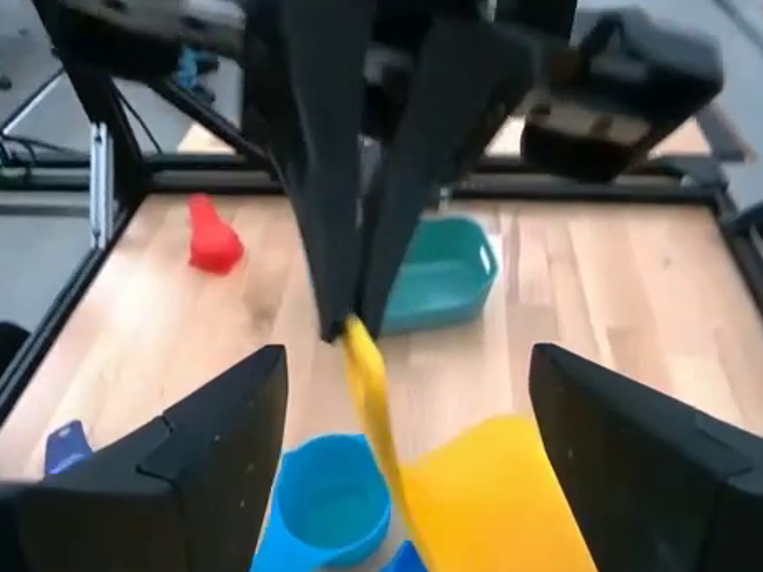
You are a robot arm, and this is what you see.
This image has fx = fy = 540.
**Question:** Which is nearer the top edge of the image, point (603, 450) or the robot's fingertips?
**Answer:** The robot's fingertips.

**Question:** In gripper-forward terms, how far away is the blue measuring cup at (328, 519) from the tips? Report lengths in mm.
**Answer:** 224 mm.

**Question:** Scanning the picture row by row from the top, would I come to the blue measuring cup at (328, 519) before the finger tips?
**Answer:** No.

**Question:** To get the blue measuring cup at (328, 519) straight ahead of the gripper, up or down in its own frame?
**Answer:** Down.

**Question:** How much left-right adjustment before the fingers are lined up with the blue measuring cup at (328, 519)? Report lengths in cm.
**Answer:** 3.7 cm to the left.

